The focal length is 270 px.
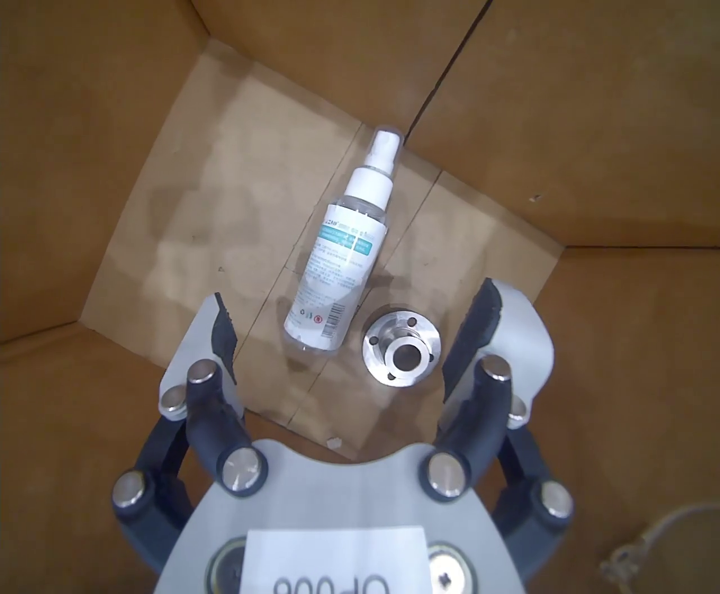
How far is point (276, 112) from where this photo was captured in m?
0.171

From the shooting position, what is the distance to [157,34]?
0.133m

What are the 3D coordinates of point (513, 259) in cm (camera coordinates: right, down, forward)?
(11.6, -1.9, 19.0)

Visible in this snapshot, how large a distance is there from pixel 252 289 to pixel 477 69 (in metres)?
0.170

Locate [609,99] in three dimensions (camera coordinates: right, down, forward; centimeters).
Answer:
(8.2, -5.9, 7.7)

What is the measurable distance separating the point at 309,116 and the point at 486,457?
0.644ft

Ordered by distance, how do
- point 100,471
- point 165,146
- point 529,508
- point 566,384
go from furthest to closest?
point 165,146
point 566,384
point 100,471
point 529,508

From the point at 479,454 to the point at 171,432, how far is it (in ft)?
0.275

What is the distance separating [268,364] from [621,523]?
20.0 centimetres

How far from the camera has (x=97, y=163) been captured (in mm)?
143

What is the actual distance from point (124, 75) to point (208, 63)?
0.181 ft

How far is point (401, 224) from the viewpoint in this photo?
7.29 inches

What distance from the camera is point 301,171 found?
0.177 metres

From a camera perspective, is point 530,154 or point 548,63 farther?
point 530,154

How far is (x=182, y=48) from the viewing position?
15.2 centimetres

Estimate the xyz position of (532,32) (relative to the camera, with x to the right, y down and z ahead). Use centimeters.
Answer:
(5.3, -7.5, 7.2)

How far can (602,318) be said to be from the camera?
0.142m

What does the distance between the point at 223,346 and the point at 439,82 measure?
140 mm

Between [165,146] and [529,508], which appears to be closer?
[529,508]

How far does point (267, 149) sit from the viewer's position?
0.571 ft

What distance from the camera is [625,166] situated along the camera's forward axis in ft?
0.313

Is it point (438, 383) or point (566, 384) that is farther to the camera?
point (438, 383)

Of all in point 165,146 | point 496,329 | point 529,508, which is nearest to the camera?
point 529,508
